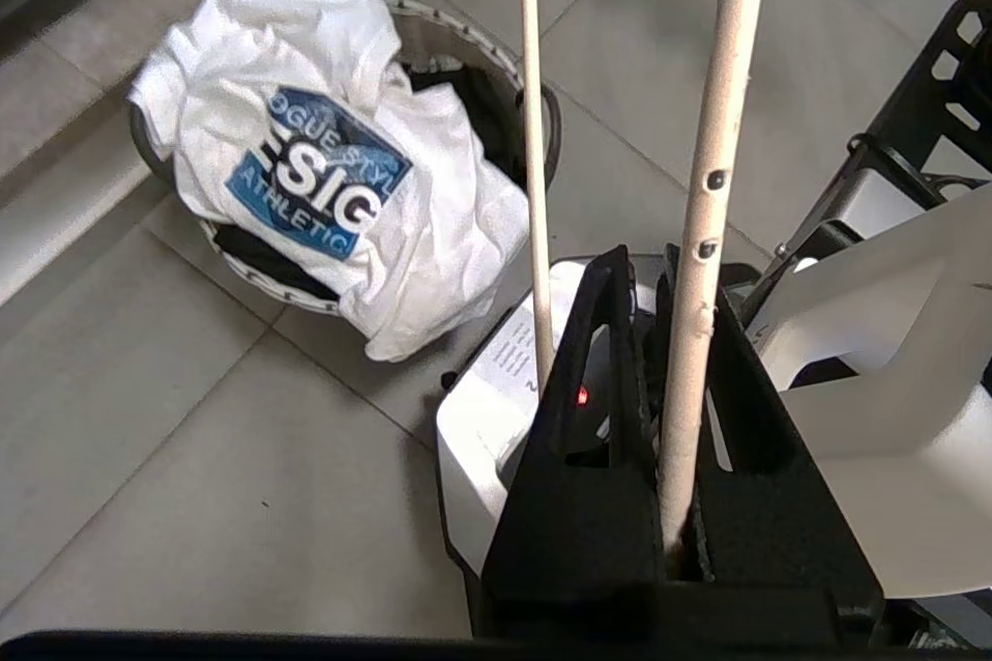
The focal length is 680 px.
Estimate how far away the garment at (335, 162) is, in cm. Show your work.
Real size ≈ 23.3 cm
Edges: (248, 231), (429, 88)
Size in pixels = sqrt((429 - 248)^2 + (231 - 88)^2) = 231 px
Distance = focal length * real size / size in pixels = 680 * 23.3 / 231 = 68.6 cm
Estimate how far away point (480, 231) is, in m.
0.720
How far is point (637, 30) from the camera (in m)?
1.220
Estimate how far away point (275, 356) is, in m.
0.970
